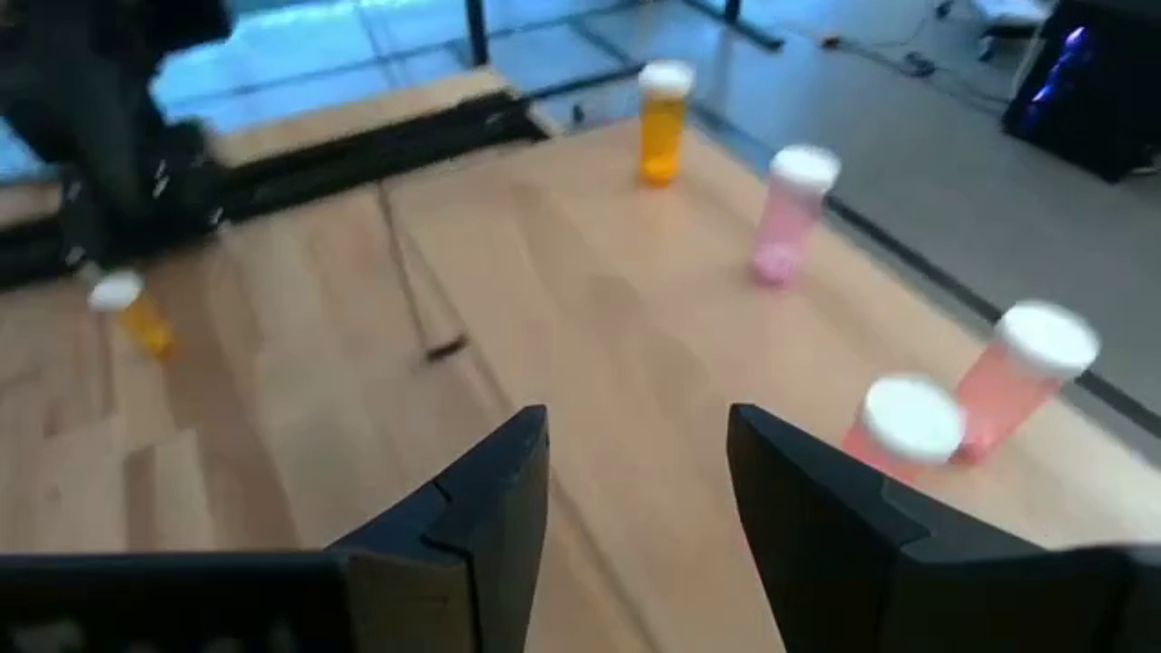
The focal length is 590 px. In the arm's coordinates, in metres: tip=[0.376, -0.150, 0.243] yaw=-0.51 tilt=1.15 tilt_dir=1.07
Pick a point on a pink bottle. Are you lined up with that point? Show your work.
Pink bottle: pixel (1042, 352)
Spot straight below the gripper: (626, 625)
Offset right in the image ≈ 0.127 m
Offset up in the image ≈ 0.057 m
Image right, in the arm's axes = (cos(yaw), sin(yaw)) = (cos(-0.51), sin(-0.51)) = (0.873, -0.488)
Image up, in the arm's axes = (-sin(yaw), cos(yaw)) = (0.488, 0.873)
Move = offset right × image right + offset up × image up = 0.127 × (0.873, -0.488) + 0.057 × (0.488, 0.873) = (0.139, -0.012) m
Goal = tip + move = (0.376, -0.150) + (0.139, -0.012) = (0.515, -0.162) m
Distance to move = √(0.139² + (-0.012)²) = 0.140 m
Lined up (within 0.02 m)? 0.140 ≥ 0.02, so no
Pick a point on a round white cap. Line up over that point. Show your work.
Round white cap: pixel (913, 416)
Spot straight below the gripper: (626, 625)
Offset right in the image ≈ 0.078 m
Offset up in the image ≈ 0.032 m
Image right, in the arm's axes = (cos(yaw), sin(yaw)) = (cos(-0.51), sin(-0.51)) = (0.873, -0.488)
Image up, in the arm's axes = (-sin(yaw), cos(yaw)) = (0.488, 0.873)
Move = offset right × image right + offset up × image up = 0.078 × (0.873, -0.488) + 0.032 × (0.488, 0.873) = (0.084, -0.010) m
Goal = tip + move = (0.376, -0.150) + (0.084, -0.010) = (0.460, -0.160) m
Distance to move = √(0.084² + (-0.010)²) = 0.085 m
Lined up already (within 0.02 m)? 0.085 ≥ 0.02, so no
